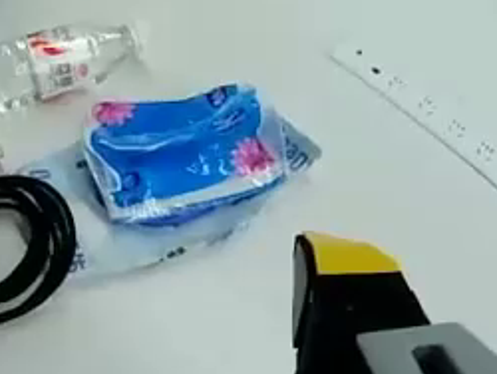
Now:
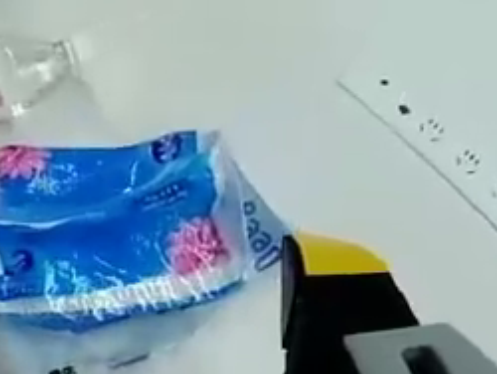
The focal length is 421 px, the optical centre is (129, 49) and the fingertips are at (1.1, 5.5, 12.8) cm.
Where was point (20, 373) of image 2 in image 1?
[142, 259]
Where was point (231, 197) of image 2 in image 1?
[272, 119]
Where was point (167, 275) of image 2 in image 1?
[236, 177]
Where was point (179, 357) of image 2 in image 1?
[250, 231]
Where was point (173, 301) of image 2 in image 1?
[242, 193]
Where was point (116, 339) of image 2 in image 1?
[205, 225]
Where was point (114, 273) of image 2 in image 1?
[200, 178]
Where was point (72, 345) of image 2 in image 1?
[175, 234]
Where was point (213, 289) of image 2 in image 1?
[266, 182]
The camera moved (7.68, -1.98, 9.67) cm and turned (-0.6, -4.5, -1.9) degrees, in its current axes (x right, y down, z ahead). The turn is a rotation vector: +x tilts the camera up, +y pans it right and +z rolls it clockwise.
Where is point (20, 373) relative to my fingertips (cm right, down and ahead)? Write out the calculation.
In image 1: (142, 259)
Lens distortion: too large to triangulate
Depth by eye ≈ 15.1 cm
Right of the camera ≈ -5.2 cm
Down from the camera ≈ 15.4 cm
From the fingertips = (right, down, depth) - fingertips = (-5.2, 15.4, 15.1) - (1.1, 5.5, 12.8) = (-6.3, 9.9, 2.3) cm
Between the fingers? no
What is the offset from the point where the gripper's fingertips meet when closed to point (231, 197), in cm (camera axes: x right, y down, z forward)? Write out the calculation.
In image 1: (272, 119)
Lens distortion: noticeable, but triangulation still works here
With the camera's turn undone = (272, 119) rotated by (0.6, 4.5, 1.9) degrees = (307, 122)
Disparity in x = 307 - 231 = 76 px
Pixels from centre = 307 - 129 = 178 px
Depth = (focal length * move right - pixels from centre * move ahead) / disparity = (421 * 7.68 - 178 * 9.67) / 76 = (3233.28 - 1721.26) / 76 = 1512.02 / 76 = 19.9 cm
Right of the camera ≈ 5.1 cm
Down from the camera ≈ 7.5 cm
From the fingertips = (right, down, depth) - fingertips = (5.1, 7.5, 19.9) - (1.1, 5.5, 12.8) = (4.0, 2.0, 7.1) cm
Between the fingers? no
